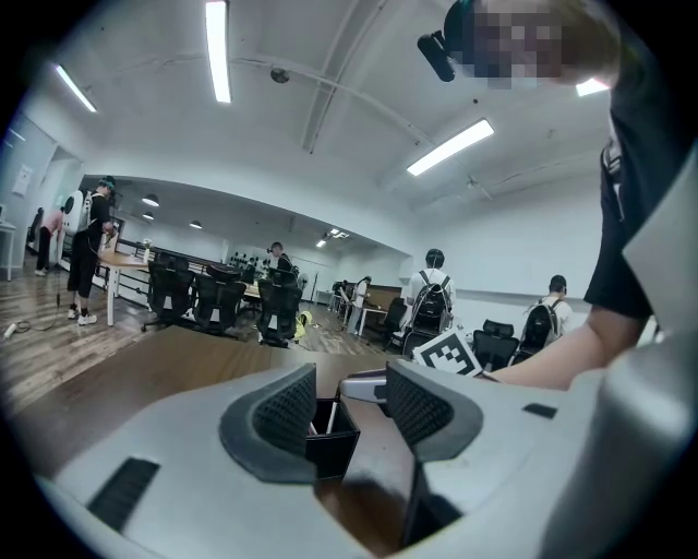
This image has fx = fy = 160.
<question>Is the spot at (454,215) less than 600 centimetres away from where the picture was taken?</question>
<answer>Yes.</answer>
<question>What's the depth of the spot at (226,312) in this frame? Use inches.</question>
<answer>The spot at (226,312) sits about 62.6 inches away.</answer>
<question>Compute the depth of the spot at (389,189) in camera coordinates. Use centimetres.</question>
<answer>The depth is 309.3 centimetres.</answer>
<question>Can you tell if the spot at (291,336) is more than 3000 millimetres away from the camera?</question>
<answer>No.</answer>
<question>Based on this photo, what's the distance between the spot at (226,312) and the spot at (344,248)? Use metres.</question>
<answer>Straight line: 3.933 metres.</answer>
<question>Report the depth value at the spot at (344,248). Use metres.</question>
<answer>It's roughly 5.084 metres from the lens.</answer>
